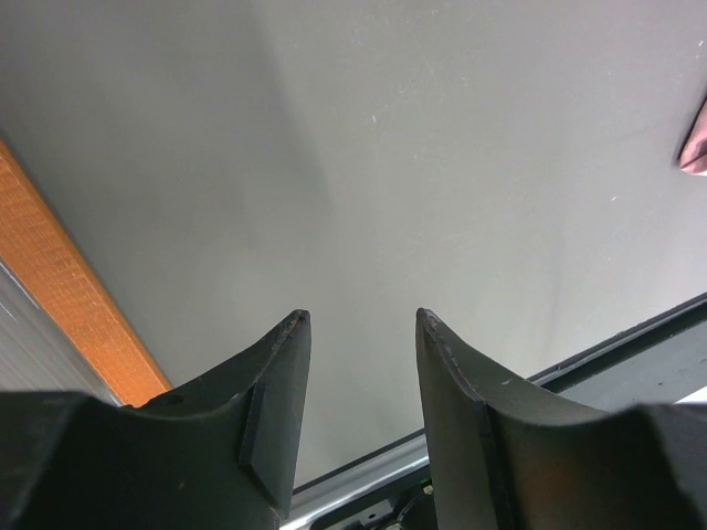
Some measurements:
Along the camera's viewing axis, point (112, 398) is 8.1 inches out.
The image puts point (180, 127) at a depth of 6.5 inches.
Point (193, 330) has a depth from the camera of 8.4 inches.
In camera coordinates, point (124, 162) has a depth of 6.5 inches.
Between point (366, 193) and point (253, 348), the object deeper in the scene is point (366, 193).
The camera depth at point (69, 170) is 6.3 inches.
